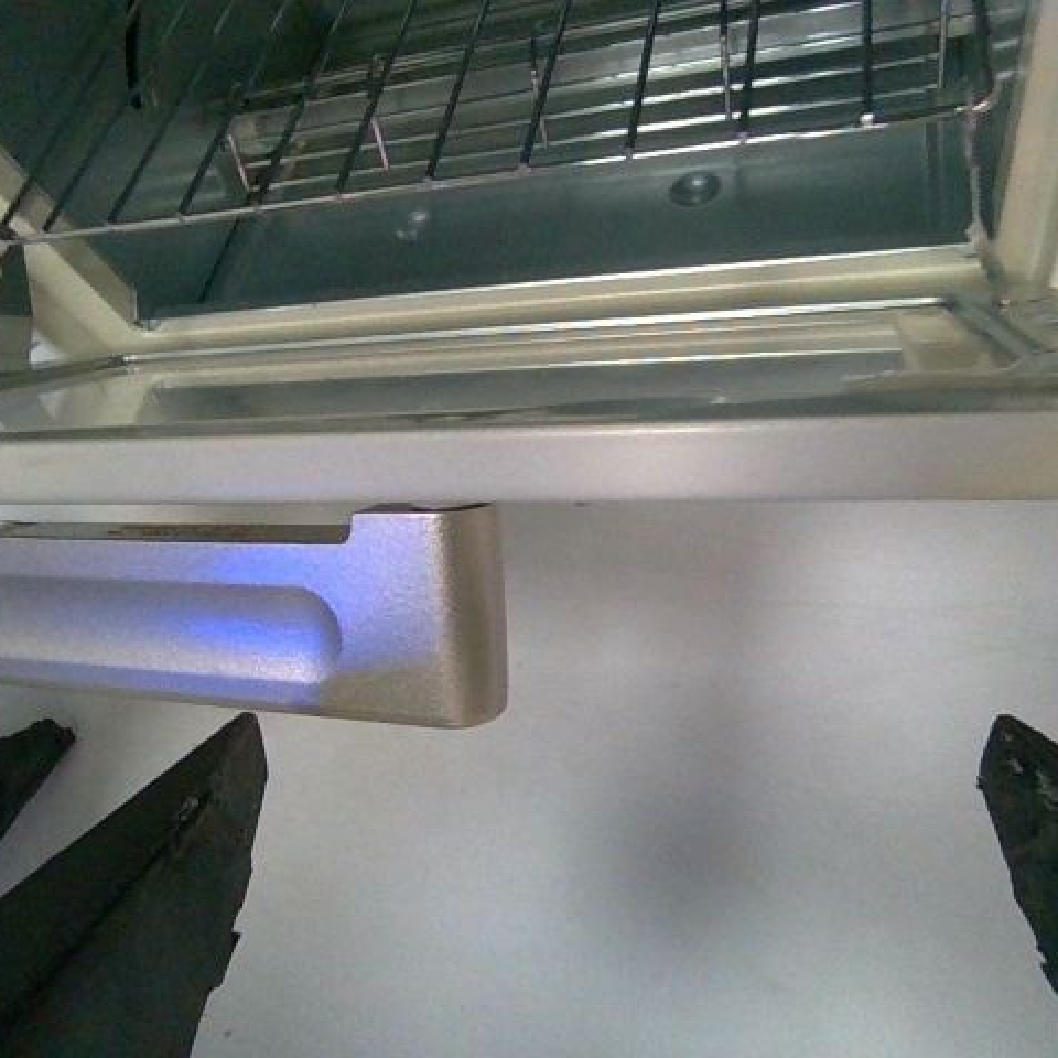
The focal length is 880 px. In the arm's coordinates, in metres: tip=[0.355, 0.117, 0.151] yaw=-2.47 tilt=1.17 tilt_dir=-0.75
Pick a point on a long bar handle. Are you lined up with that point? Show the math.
Long bar handle: at (159, 620)
Going straight down, the gripper lands at: (737, 939)
Gap right in the image ≈ -0.066 m
Gap up in the image ≈ 0.026 m
Image right, in the arm's axes = (cos(yaw), sin(yaw)) = (cos(-2.47), sin(-2.47)) = (-0.783, -0.622)
Image up, in the arm's axes = (-sin(yaw), cos(yaw)) = (0.622, -0.783)
Move = gap right × image right + gap up × image up = -0.066 × (-0.783, -0.622) + 0.026 × (0.622, -0.783) = (0.068, 0.021) m
New position = tip + move = (0.355, 0.117) + (0.068, 0.021) = (0.423, 0.138) m
Length of the move = √(0.068² + 0.021²) = 0.071 m
Lined up (within 0.02 m)? 0.071 ≥ 0.02, so no
